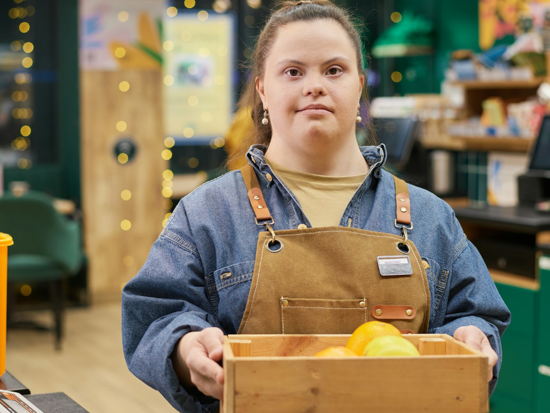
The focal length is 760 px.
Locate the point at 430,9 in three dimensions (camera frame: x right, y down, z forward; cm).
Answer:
(137, -174, 678)

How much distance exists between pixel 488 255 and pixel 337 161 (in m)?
2.43

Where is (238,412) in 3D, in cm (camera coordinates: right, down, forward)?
(-5, 28, 104)

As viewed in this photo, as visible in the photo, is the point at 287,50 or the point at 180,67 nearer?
the point at 287,50

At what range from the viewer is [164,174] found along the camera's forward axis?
6449 mm

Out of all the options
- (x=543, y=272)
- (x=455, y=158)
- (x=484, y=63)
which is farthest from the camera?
(x=455, y=158)

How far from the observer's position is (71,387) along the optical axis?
172 inches

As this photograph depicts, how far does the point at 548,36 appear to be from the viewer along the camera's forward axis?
13.6 feet

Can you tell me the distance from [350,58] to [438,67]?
5491 mm

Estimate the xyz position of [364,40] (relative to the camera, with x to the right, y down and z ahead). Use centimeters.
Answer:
(20, -37, 172)

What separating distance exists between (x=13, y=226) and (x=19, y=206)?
0.16 metres

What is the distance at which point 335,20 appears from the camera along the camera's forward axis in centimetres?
148

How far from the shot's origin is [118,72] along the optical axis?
619 cm

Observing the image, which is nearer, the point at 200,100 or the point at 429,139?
the point at 429,139

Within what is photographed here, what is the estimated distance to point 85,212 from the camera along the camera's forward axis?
6207mm

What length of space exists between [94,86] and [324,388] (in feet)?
17.8

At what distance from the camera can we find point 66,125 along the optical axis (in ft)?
20.9

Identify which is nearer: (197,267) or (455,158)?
(197,267)

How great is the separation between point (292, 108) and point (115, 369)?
3.64 m

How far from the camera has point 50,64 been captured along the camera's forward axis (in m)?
6.38

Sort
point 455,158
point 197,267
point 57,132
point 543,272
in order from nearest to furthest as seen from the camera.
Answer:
point 197,267, point 543,272, point 455,158, point 57,132

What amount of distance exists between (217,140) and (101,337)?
2368 millimetres

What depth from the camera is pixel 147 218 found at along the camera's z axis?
6.38 m
